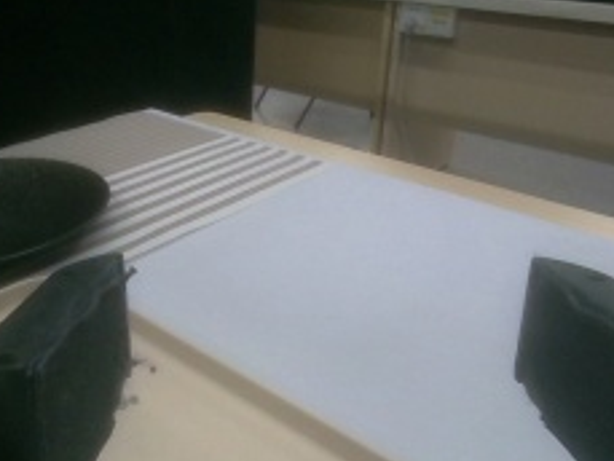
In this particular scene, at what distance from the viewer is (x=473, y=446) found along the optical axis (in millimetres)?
281

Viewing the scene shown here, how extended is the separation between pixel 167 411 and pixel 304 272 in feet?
0.516

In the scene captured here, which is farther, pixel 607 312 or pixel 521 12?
pixel 521 12

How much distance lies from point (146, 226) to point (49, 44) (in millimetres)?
397

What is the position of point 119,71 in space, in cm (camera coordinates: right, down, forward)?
(-26.6, -22.5, 81.2)

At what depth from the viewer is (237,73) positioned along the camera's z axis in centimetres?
106.8

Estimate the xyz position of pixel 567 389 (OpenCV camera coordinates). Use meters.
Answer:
(0.041, 0.025, 0.093)

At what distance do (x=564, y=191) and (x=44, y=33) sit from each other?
0.908 metres

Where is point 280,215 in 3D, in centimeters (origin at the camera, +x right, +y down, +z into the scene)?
(-2.3, -1.2, 48.6)

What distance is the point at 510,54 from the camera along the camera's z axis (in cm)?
108.4

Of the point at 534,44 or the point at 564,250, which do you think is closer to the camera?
the point at 564,250

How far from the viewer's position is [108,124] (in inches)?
25.66

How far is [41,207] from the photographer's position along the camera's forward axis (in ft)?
1.521

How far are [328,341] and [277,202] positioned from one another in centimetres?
18.9

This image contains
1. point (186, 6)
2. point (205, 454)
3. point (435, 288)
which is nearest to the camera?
point (205, 454)

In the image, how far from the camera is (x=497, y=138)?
3.760 ft

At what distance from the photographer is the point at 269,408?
285mm

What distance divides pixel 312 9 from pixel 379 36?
0.176 meters

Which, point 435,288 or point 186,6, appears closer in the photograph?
point 435,288

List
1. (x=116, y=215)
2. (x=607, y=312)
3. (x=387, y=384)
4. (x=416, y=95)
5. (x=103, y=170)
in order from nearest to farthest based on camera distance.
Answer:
(x=607, y=312)
(x=387, y=384)
(x=116, y=215)
(x=103, y=170)
(x=416, y=95)

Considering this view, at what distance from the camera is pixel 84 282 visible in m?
0.080

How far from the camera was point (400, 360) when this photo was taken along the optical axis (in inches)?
13.16

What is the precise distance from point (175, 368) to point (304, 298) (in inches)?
4.12
